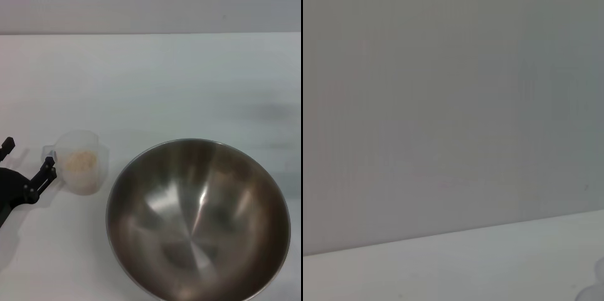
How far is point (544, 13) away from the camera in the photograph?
499 mm

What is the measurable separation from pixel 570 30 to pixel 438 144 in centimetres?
23.3

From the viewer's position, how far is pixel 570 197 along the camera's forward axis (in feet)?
1.864

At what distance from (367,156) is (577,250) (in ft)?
0.894

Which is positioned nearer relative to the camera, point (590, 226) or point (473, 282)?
point (473, 282)

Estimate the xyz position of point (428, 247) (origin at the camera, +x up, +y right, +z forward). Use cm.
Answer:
(-12.0, -3.1, 47.0)

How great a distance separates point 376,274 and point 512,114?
0.262m

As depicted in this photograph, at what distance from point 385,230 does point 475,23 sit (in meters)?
0.274

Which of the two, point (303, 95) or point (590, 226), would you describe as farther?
point (590, 226)

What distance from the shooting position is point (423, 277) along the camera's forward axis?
1.315 feet

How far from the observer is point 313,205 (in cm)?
43.0

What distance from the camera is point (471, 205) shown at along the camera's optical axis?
0.509 metres

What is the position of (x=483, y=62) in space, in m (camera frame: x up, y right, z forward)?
(0.109, 0.037, 0.478)

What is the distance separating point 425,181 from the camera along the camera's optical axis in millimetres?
477

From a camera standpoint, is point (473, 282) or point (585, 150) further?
point (585, 150)

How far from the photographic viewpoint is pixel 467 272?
1.352 ft

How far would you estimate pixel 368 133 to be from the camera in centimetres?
43.9

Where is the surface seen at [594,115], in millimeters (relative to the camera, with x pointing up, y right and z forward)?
(49, 199, 557)

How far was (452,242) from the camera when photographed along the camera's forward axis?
0.485 m

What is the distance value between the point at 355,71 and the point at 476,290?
0.263 m

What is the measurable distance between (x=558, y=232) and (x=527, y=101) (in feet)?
0.585
